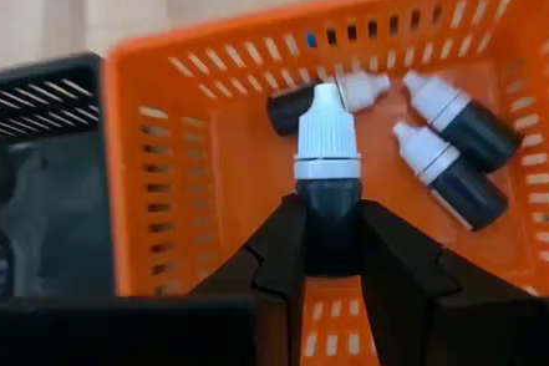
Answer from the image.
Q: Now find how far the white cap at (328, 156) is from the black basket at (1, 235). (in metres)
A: 0.191
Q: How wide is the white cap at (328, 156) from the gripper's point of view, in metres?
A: 0.014
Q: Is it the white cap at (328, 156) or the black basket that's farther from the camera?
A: black basket
